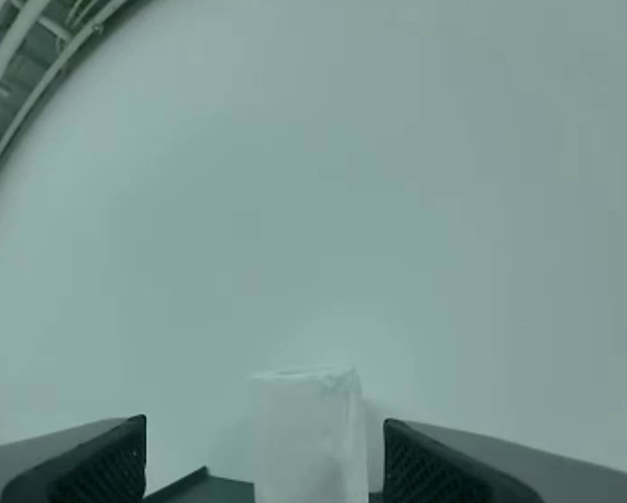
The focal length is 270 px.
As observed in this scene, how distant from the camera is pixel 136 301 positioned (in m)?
0.282

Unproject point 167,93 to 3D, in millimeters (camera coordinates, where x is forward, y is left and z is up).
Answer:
(423, 250, 297)

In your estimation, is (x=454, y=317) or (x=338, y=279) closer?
(x=454, y=317)

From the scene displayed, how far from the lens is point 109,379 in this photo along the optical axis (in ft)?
0.845

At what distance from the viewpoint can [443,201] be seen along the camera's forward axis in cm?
21.6

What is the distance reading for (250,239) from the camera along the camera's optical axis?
25.8 centimetres

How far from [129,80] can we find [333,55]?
1.790 ft

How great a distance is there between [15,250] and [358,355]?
0.987m

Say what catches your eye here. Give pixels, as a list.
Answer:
- toilet paper roll (313, 458)

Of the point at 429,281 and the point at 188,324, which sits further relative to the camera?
the point at 188,324

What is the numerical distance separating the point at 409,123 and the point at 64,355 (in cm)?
56.2

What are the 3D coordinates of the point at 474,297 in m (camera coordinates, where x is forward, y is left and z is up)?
(0.186, -0.116, -0.030)

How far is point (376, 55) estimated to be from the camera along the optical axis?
29.2 centimetres

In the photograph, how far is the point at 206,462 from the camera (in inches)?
7.54

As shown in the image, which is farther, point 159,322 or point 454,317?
point 159,322

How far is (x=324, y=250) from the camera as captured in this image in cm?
23.1

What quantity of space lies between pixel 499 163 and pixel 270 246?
21.0 cm

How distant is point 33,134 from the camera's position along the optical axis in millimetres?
872
